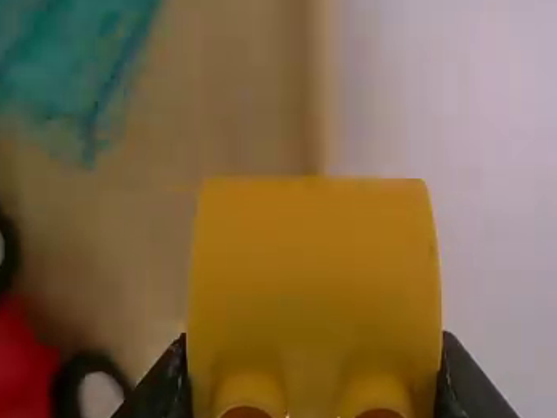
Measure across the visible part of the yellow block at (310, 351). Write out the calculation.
True size ~ 3.3 cm
Opposite edges: (187, 351), (442, 351)
Size in the image = 442 - 187 = 255 px
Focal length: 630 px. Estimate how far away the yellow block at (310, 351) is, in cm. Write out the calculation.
Depth = focal length * true size / size in the image = 630 * 3.3 / 255 = 8.2 cm
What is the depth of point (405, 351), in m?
0.080
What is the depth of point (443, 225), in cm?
14.8
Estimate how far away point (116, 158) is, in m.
0.142
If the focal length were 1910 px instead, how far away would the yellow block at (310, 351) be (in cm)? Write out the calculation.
Depth = focal length * true size / size in the image = 1910 * 3.3 / 255 = 24.7 cm
